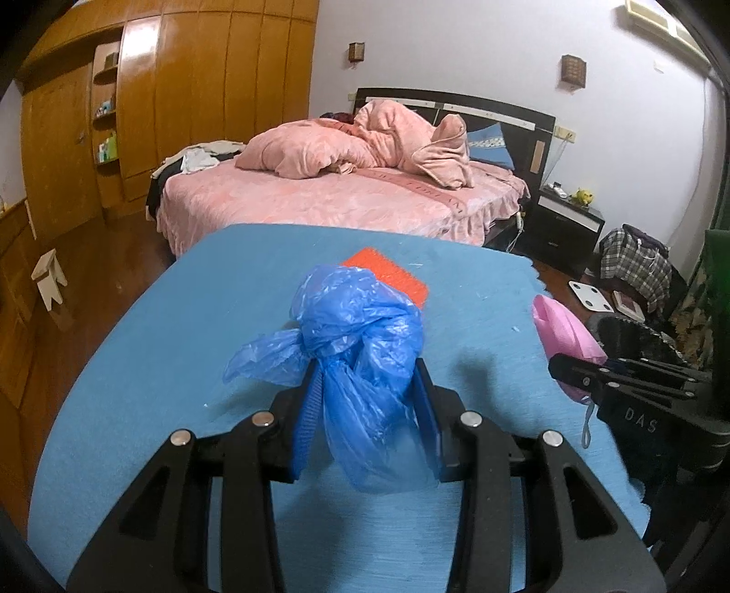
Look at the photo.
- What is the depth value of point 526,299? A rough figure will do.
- Somewhere near 36 centimeters.
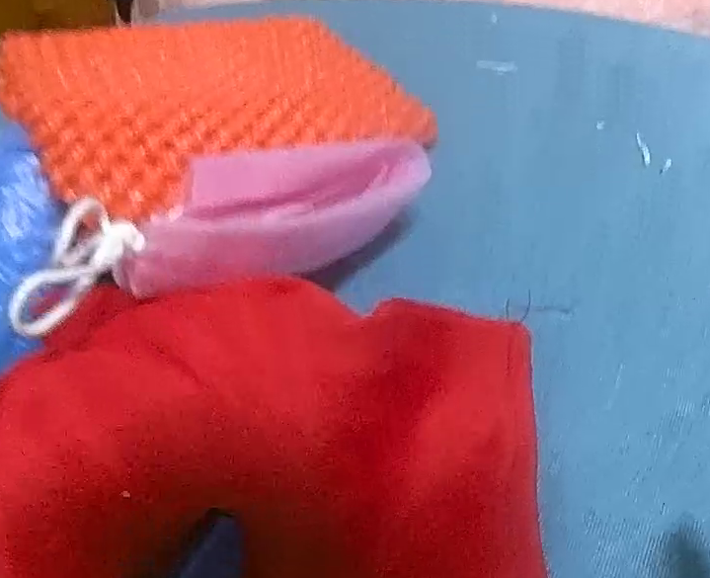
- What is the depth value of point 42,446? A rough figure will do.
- Somewhere near 10 centimeters.
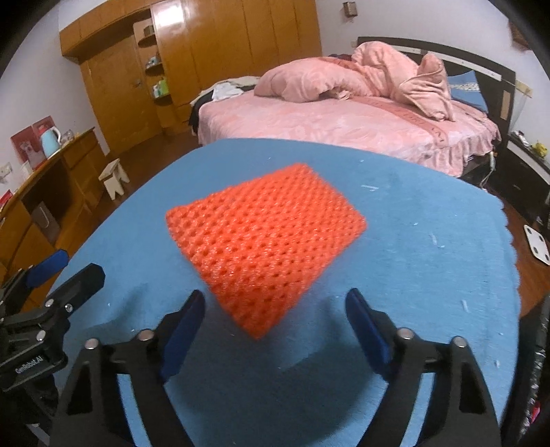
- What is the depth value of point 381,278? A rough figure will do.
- Somewhere near 15 centimeters.
